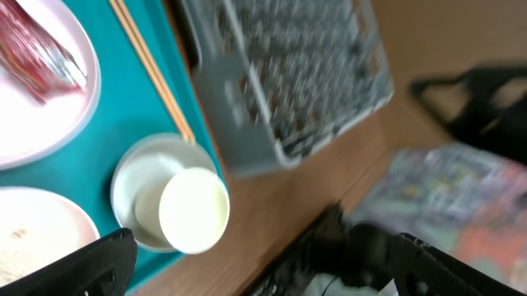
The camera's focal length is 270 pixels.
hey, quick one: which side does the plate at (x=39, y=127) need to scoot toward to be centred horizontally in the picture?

right

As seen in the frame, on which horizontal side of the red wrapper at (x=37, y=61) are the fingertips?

right

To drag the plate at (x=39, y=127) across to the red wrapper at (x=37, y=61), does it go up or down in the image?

up

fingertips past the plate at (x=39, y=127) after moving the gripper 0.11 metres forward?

no

